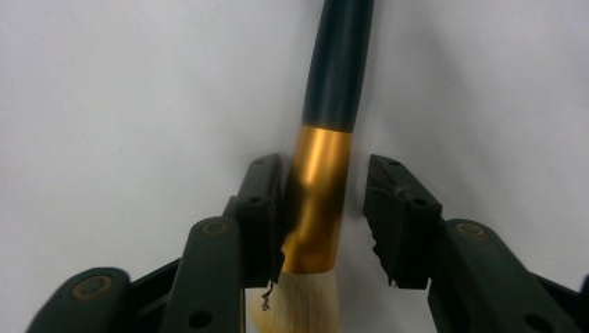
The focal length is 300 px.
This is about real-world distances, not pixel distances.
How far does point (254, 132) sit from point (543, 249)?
11.4 cm

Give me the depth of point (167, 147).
10.6 cm

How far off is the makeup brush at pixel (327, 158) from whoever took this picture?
8.1 cm

